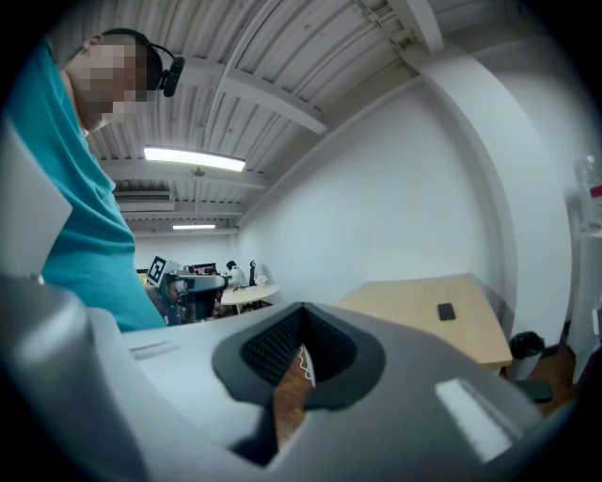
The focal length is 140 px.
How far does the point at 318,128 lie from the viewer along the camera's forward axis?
153.8 centimetres

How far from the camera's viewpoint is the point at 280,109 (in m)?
1.220

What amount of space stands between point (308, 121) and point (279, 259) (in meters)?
2.347

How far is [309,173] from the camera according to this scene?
205.1 centimetres

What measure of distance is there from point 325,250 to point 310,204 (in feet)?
2.354

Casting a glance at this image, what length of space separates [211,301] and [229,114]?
215.9 centimetres

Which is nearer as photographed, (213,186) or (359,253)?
(359,253)

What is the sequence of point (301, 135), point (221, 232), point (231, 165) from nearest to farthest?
point (231, 165) < point (301, 135) < point (221, 232)

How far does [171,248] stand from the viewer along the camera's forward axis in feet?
12.897

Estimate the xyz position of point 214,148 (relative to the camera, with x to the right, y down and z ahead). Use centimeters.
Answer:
(-141.9, -140.6, 184.7)

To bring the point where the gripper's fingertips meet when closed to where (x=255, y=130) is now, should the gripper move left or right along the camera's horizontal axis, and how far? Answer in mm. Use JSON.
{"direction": "left", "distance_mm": 694}

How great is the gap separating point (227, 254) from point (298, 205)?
4259 mm

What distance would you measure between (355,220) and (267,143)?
184.5 centimetres

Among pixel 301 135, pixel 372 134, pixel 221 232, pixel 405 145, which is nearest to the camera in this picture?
pixel 405 145

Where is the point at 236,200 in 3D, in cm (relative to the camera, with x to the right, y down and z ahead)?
(-199.9, -104.2, 395.3)

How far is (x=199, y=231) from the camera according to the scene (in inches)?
170.89

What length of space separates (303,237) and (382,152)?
1566mm

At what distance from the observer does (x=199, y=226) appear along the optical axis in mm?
3686

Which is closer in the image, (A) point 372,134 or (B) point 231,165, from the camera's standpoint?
(A) point 372,134

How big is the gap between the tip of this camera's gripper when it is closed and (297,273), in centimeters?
234.2

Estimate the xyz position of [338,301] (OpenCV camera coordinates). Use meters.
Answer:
(0.274, 0.519, 1.037)

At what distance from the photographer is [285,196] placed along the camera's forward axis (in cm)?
257.0

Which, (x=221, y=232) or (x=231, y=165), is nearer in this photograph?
(x=231, y=165)

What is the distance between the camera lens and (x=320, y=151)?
1.868 m

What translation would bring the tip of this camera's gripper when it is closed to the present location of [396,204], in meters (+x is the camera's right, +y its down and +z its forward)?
(0.887, -0.345, 1.076)

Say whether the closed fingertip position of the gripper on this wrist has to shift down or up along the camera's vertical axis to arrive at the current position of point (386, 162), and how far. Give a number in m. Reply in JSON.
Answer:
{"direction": "up", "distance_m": 0.788}

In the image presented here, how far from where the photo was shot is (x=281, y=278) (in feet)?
9.079
